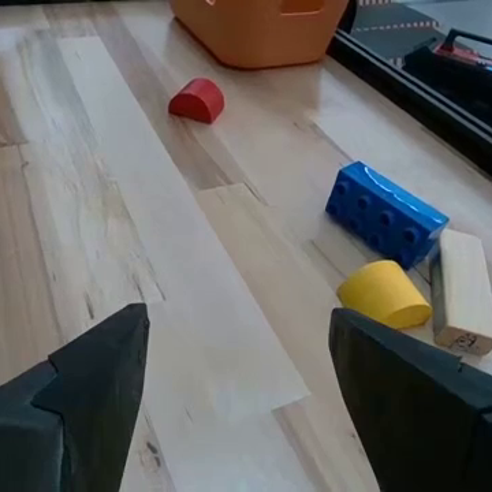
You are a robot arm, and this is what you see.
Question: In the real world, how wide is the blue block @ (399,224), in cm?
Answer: 3.6 cm

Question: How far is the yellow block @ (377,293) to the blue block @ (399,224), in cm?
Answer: 5.0 cm

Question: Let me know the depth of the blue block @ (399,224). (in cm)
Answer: 24.6 cm

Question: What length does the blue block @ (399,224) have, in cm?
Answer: 6.4 cm

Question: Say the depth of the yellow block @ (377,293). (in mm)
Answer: 220 mm

